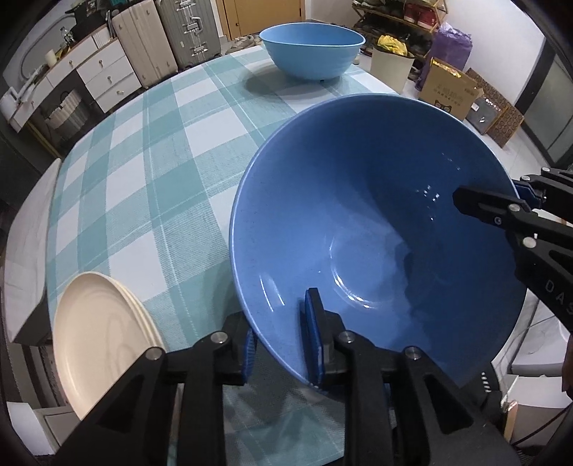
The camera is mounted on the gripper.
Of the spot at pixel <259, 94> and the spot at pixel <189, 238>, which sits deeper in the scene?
The spot at pixel <259, 94>.
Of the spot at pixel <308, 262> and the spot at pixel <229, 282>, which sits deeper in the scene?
The spot at pixel <229, 282>.
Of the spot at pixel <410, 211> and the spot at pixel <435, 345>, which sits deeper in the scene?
The spot at pixel <410, 211>.
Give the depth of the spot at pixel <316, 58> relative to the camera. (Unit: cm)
22.4 centimetres.
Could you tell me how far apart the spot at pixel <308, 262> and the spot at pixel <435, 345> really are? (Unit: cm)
10.2 centimetres.
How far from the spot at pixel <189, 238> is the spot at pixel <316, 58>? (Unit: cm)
28.3 centimetres.
